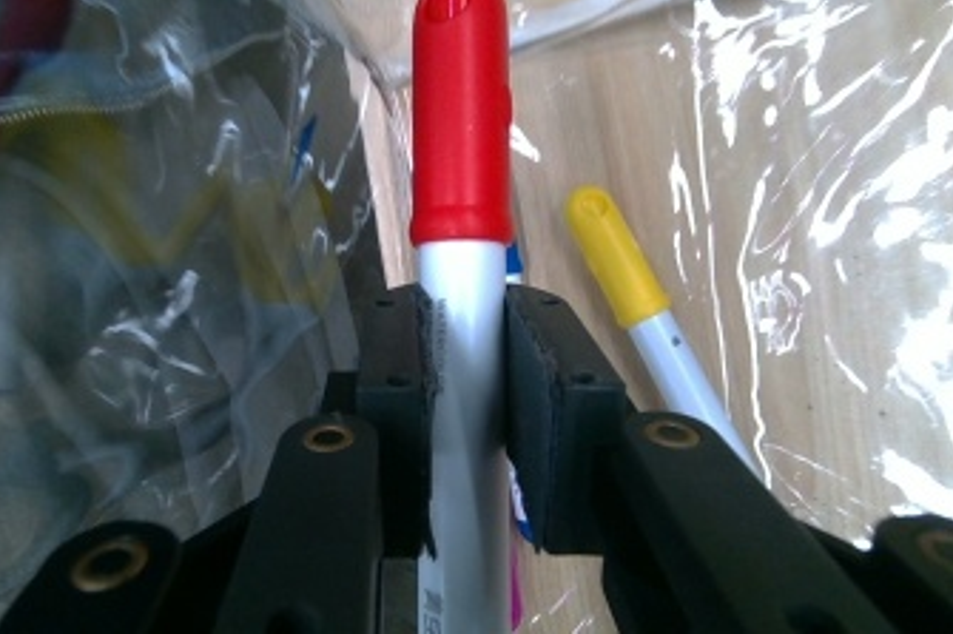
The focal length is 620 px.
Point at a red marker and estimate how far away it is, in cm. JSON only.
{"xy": [462, 228], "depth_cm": 10.7}
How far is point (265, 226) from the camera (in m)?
0.25
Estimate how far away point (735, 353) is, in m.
0.20
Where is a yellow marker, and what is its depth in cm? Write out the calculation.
Pixel: (638, 299)
Endpoints: (634, 346), (674, 325)
Size in pixels = √((674 − 634)² + (346 − 325)²) = 45 px
Actual size ≈ 1.3 cm
Distance = focal length × actual size ÷ size in pixels = 620 × 1.3 ÷ 45 = 17.9 cm
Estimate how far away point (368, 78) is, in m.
0.22
